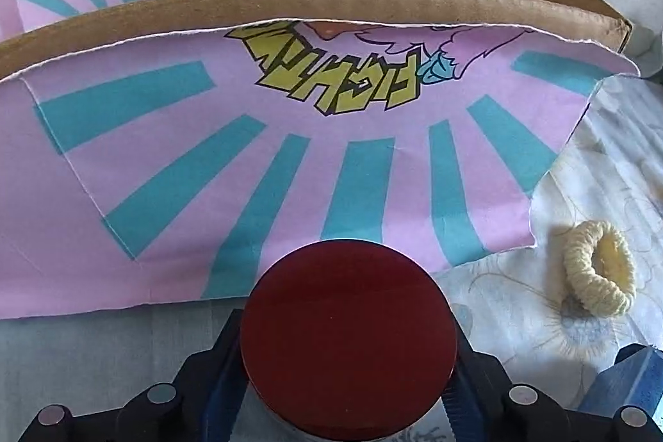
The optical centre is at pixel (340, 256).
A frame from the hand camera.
Roughly where is the red-lidded jar relative to the camera, in mm? Use x right, y down, z forward for the axes and give x, y, z.
Answer: (1, 23, 92)
